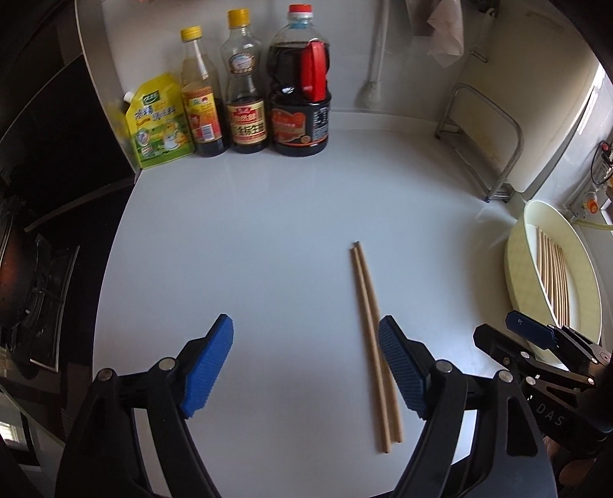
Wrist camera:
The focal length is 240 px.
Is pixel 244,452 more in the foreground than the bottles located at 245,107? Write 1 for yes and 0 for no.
1
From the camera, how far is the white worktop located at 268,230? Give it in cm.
Looks like 29.6cm.
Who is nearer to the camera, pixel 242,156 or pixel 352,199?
pixel 352,199
